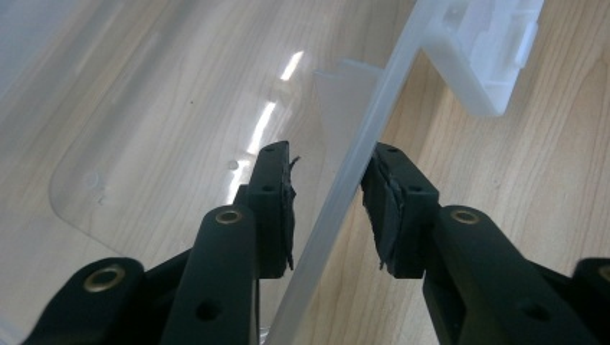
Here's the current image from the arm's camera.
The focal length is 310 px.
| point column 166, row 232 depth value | 17 centimetres. |
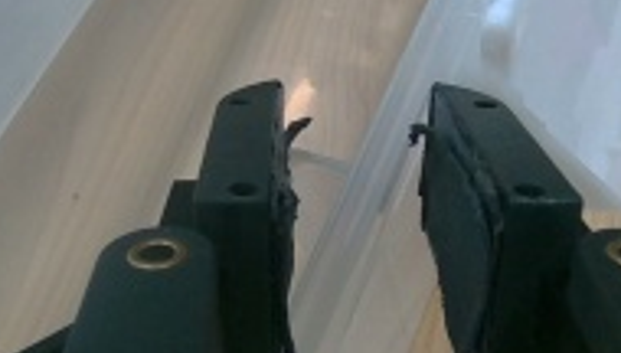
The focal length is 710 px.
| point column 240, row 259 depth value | 8 centimetres. |
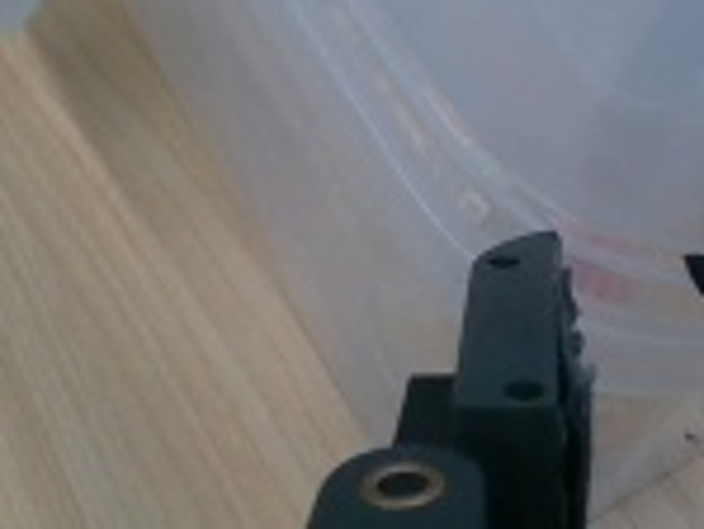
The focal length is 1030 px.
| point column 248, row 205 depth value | 24 centimetres. |
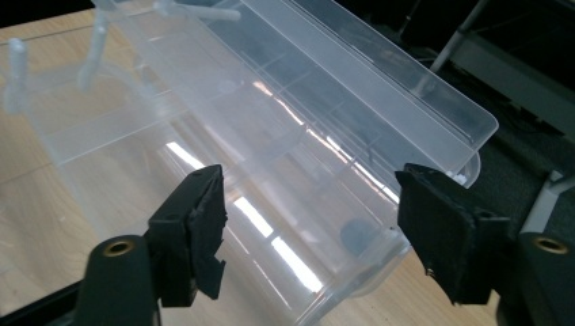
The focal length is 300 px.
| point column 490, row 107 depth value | 166 centimetres. |
